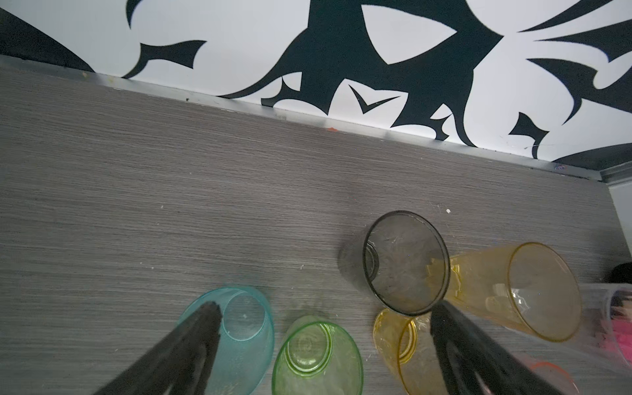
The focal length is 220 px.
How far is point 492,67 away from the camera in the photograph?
0.30 metres

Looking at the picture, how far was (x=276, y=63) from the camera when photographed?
321mm

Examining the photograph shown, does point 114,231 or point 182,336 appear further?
point 114,231

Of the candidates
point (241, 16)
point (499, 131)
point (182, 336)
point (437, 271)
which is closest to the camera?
point (182, 336)

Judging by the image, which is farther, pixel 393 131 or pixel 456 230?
pixel 393 131

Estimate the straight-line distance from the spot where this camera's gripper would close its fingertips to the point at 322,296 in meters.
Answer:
0.23

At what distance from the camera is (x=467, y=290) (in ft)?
0.85

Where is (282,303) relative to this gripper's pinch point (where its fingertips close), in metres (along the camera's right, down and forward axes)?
(-0.053, 0.089, 0.197)

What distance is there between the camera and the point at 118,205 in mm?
290

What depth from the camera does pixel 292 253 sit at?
312 mm

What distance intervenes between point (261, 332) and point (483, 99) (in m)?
0.43

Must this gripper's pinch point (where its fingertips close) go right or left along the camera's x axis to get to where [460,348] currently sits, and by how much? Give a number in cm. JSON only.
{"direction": "right", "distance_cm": 5.0}

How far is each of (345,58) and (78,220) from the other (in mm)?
397

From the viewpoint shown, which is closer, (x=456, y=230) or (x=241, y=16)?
(x=241, y=16)

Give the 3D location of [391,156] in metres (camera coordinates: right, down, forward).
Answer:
(0.120, -0.056, 0.393)

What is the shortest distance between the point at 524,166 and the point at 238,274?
56.4 cm

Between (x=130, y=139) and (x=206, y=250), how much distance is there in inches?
7.46

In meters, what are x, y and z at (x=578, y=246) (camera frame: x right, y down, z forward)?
(0.477, 0.100, 0.412)

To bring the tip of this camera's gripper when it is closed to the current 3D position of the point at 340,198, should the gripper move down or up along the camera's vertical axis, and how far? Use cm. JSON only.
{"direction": "up", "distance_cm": 3.8}

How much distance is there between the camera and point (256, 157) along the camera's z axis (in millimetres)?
345

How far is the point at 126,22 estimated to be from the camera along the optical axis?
283mm

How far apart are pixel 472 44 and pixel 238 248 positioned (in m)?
0.39

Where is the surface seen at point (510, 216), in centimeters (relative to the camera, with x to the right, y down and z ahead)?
(34.2, 4.5, 40.4)

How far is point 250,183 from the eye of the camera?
0.33 metres

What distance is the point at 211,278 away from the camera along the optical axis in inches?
11.21

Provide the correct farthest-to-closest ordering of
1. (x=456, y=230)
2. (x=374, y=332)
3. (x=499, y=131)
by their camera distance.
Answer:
(x=499, y=131), (x=456, y=230), (x=374, y=332)

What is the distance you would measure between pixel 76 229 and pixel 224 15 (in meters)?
0.31
